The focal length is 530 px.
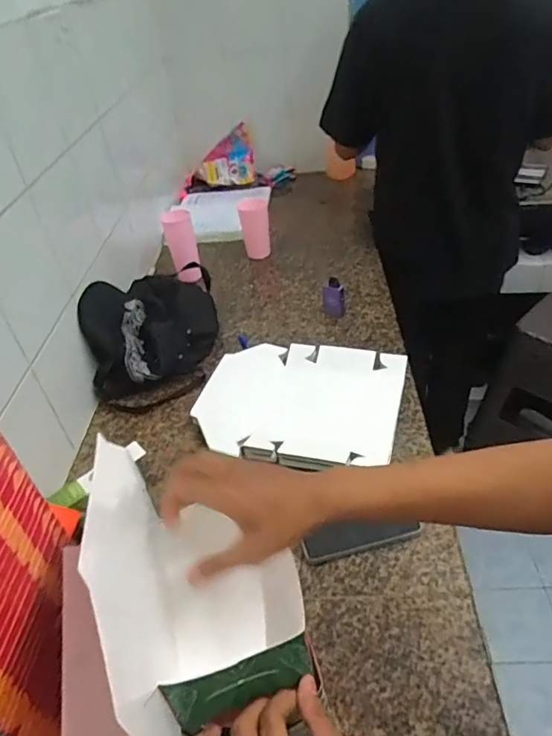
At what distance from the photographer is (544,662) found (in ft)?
4.454

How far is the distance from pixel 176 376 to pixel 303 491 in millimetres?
631

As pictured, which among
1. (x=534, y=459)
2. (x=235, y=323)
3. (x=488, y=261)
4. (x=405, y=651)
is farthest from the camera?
(x=488, y=261)

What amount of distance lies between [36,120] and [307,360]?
747mm

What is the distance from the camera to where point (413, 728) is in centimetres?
56.0

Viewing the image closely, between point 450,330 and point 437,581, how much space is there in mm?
1395

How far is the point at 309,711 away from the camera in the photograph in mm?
398

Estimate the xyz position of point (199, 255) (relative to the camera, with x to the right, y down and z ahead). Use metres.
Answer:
(-0.201, -0.294, 1.374)

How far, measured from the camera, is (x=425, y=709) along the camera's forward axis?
573 mm

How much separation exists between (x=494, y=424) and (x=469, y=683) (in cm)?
149.8

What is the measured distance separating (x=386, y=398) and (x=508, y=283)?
0.916 m

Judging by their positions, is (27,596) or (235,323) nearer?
(27,596)

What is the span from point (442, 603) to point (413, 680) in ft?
0.331

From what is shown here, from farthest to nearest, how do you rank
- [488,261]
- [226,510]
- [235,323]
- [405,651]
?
[488,261]
[235,323]
[405,651]
[226,510]

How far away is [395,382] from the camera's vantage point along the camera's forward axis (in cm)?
94.9

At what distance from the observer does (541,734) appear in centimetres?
128.2

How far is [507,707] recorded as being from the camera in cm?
133.0

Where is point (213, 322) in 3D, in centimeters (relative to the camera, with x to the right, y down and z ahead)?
(-13.9, -10.2, 117.4)

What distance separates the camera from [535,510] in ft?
1.324

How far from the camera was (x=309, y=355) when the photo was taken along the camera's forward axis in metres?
1.036

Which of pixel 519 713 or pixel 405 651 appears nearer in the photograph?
pixel 405 651

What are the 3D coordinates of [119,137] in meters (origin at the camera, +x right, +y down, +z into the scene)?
(-0.555, -0.819, 1.865)

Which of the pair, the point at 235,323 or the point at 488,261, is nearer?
the point at 235,323
